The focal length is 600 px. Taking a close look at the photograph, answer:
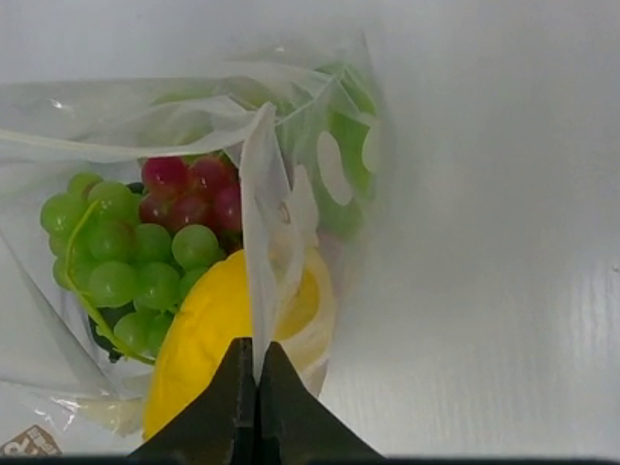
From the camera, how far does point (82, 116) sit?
15.21 inches

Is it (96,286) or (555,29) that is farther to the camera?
(555,29)

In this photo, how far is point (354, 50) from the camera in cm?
31.9

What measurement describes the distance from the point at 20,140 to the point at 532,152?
318 millimetres

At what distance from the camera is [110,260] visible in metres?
0.23

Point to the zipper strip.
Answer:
[0, 134]

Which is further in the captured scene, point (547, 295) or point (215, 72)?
point (215, 72)

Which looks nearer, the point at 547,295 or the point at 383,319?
the point at 547,295

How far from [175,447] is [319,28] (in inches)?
11.17

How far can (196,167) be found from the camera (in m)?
0.25

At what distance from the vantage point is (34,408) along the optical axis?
397 mm

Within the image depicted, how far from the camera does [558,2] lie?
284 millimetres

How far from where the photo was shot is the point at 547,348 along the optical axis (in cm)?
28.2

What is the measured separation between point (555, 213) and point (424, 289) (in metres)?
0.07

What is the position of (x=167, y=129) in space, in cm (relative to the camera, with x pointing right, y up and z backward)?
(-8.4, 6.0, -35.0)

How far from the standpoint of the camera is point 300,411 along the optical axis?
0.10 metres

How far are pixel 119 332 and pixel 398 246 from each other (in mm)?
145

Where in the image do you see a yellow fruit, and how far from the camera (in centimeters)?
(205, 333), 18.1 centimeters

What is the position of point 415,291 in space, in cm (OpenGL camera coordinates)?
(5.3, -3.0, -30.5)
